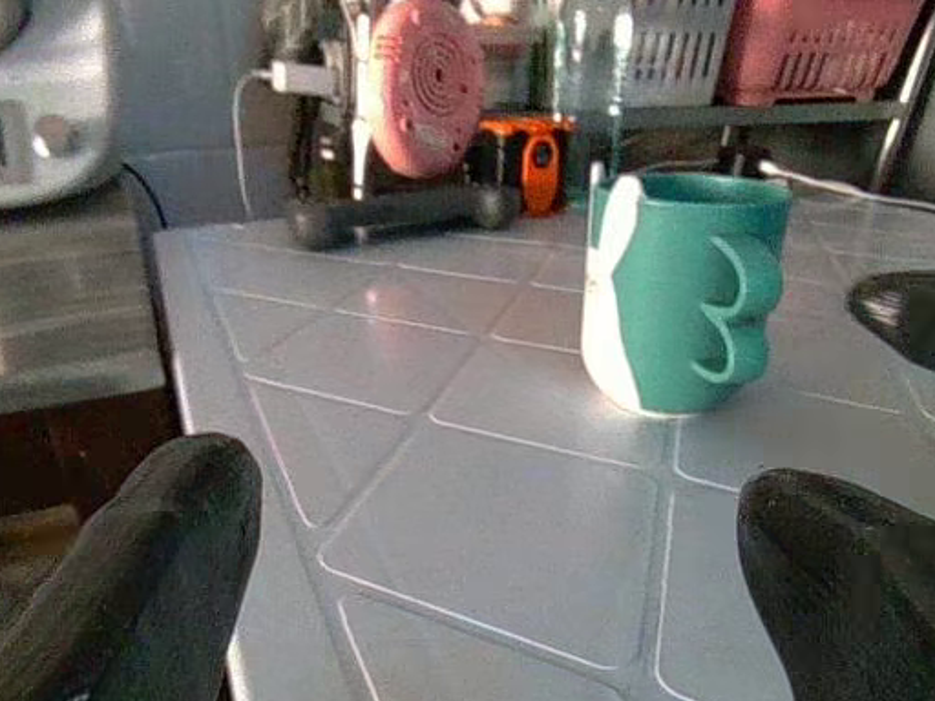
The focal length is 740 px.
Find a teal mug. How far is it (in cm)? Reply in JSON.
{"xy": [683, 287], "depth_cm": 29.3}
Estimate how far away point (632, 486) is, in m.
0.280
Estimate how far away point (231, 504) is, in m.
0.090
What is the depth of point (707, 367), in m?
0.306
